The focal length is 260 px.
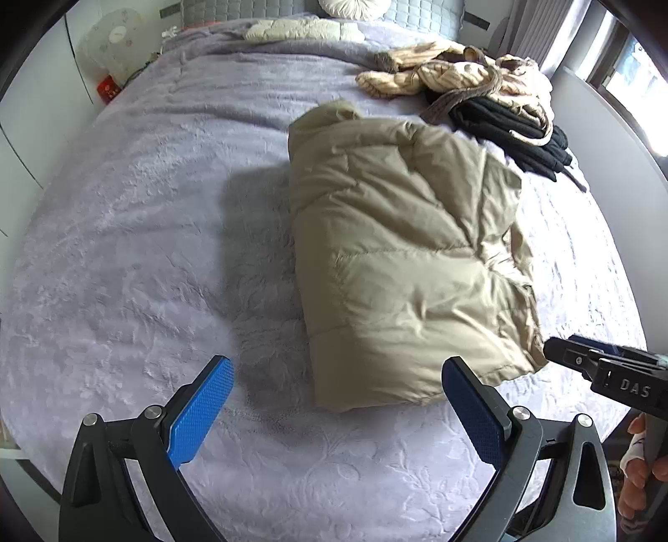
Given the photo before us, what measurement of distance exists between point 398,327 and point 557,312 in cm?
37.9

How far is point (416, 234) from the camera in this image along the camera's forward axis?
0.773 feet

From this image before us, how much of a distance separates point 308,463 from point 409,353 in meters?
0.174

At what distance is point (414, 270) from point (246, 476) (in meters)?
0.290

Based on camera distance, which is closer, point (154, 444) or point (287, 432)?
point (154, 444)

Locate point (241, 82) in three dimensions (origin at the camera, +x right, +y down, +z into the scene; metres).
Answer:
(-0.277, -0.582, 0.544)

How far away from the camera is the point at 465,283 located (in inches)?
8.92

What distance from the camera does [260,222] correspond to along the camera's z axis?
0.363 m

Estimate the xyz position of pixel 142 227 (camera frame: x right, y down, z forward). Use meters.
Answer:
(-0.331, -0.094, 0.343)

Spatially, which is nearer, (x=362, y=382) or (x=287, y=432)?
(x=362, y=382)

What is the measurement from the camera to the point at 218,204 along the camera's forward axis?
372 mm

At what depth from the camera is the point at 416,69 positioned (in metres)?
0.505

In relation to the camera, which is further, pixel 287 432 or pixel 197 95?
pixel 197 95

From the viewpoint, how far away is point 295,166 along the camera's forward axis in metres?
0.303

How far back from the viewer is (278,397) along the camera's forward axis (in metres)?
0.268

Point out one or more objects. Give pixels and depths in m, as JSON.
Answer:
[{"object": "lavender bedspread", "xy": [138, 233], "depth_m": 0.338}]

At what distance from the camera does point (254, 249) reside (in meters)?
0.345

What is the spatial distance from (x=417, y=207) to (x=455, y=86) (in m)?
0.503
